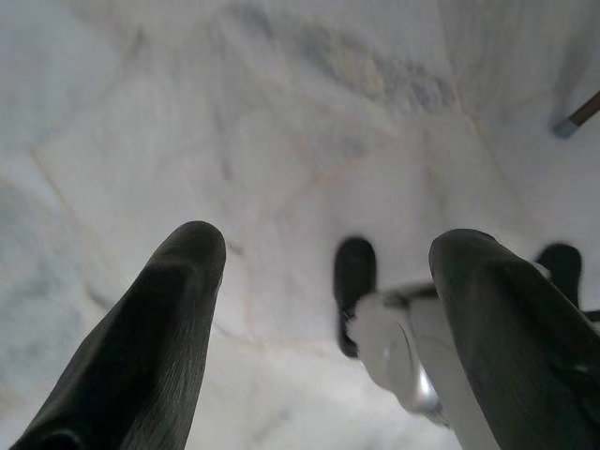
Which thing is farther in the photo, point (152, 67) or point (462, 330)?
point (152, 67)

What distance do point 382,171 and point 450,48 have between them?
21.4cm

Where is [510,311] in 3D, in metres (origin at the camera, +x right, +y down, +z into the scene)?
(0.037, 0.016, 0.067)

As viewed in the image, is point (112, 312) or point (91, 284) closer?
point (112, 312)

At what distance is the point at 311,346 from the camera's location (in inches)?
24.43

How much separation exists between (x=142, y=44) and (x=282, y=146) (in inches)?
10.86

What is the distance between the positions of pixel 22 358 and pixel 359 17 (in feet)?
2.60

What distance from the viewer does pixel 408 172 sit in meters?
0.60

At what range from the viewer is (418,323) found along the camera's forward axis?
0.834 feet

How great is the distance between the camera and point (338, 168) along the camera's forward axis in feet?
1.97

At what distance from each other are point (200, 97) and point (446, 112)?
386 mm

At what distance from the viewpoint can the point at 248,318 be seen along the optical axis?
62.3cm

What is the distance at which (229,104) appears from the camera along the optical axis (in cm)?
60.5

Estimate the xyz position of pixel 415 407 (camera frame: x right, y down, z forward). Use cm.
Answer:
(7.5, 12.0, 25.0)

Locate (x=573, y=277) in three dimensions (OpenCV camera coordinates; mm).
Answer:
(415, 83, 580)

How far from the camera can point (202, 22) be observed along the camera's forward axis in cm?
59.9

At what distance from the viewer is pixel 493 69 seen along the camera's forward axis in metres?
0.58

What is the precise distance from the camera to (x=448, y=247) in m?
0.10

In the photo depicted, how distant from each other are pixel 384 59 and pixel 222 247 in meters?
0.57

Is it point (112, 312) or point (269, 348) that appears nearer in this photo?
point (112, 312)

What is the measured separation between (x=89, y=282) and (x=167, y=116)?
0.997 feet
